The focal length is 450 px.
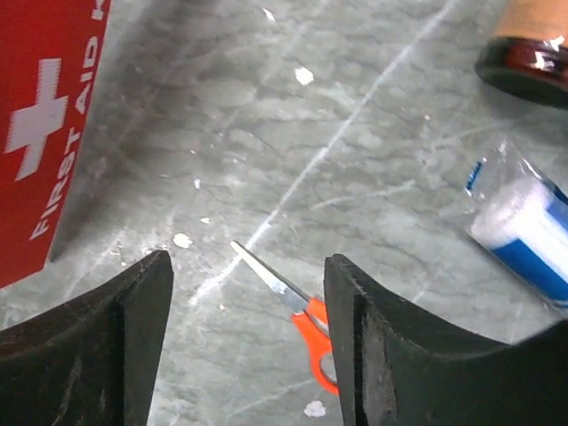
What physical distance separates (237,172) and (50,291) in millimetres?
119

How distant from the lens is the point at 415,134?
0.633ft

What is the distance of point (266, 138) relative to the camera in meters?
0.200

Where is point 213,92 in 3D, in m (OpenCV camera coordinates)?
(-0.032, -0.054, 0.198)

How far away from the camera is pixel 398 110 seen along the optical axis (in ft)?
0.629

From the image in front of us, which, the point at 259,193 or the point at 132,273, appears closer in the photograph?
the point at 132,273

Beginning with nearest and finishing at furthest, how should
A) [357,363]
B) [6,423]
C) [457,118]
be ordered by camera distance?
[6,423]
[357,363]
[457,118]

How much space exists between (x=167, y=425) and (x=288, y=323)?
0.293 feet

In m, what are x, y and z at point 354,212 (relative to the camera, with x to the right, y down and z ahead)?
(0.031, 0.000, 0.202)

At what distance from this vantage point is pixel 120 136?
0.207 meters

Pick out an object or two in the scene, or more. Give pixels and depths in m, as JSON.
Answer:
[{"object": "amber bottle", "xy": [557, 30], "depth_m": 0.142}, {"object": "blue-and-white wrapped roll", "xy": [540, 233], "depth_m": 0.166}]

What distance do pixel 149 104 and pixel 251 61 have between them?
2.02 inches

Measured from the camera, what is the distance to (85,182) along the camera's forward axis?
0.213 metres

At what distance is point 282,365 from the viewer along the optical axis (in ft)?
0.721

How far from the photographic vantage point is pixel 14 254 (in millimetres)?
157

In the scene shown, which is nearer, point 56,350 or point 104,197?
point 56,350

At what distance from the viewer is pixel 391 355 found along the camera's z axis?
72 millimetres

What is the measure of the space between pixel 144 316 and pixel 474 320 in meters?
0.153
